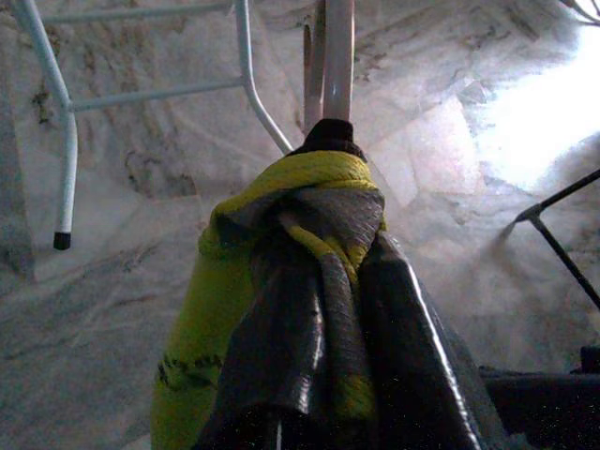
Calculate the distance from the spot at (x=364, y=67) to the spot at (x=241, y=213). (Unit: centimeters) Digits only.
109
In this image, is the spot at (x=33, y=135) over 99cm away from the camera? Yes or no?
no
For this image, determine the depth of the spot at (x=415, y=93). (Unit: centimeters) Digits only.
107
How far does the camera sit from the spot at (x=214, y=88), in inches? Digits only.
29
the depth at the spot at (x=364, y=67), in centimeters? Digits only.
106
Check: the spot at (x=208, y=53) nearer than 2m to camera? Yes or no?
yes
